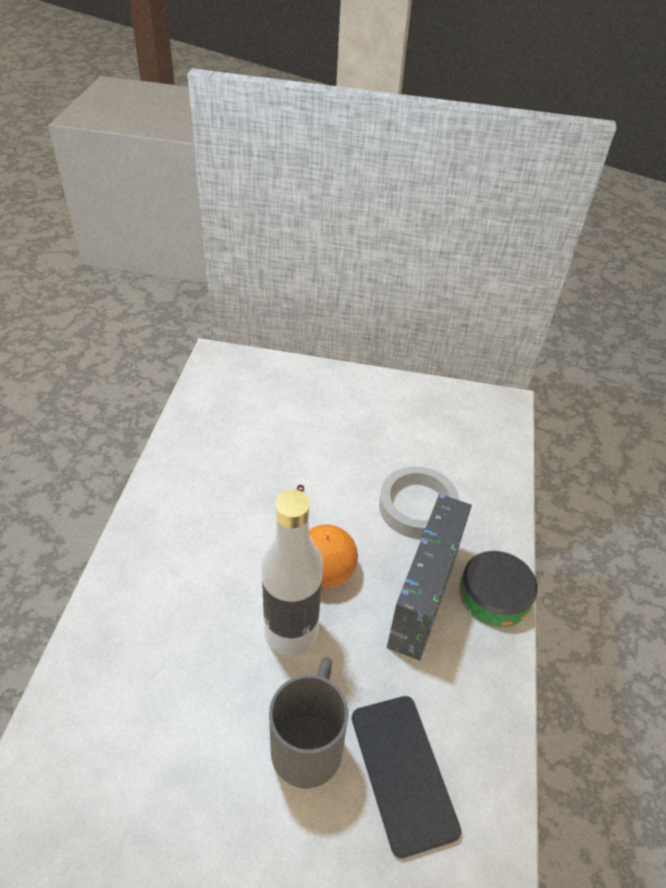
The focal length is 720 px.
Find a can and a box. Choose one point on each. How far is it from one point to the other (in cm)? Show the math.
Can: at (498, 588), depth ≈ 81.2 cm
Box: at (427, 577), depth ≈ 74.7 cm
Difference in the image plane ≈ 9.1 cm
Depth difference = 81.2 - 74.7 = 6.5 cm
Distance = √(difference in the image plane² + depth difference²) = √(9.1² + 6.5²) = 11.2 cm
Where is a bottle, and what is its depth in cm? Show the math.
Location: (291, 578)
Edge pixels: (262, 573), (322, 573)
Span in the image = 322 - 262 = 60 px
True span ≈ 5.7 cm
Depth = focal length × true span / span in the image = 720 × 5.7 / 60 = 68.4 cm
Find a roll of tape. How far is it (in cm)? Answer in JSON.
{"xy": [408, 479], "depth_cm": 94.3}
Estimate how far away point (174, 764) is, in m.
0.700
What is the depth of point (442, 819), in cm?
67.1
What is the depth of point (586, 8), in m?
3.045
